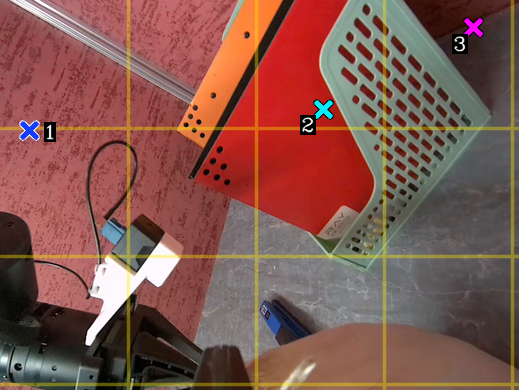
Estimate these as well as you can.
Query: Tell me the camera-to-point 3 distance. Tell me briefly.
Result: The depth of point 3 is 19.0 inches.
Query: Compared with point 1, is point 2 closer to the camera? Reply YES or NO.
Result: YES
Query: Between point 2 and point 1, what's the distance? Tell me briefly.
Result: Point 1 lies at a distance from point 2 of about 26.2 inches.
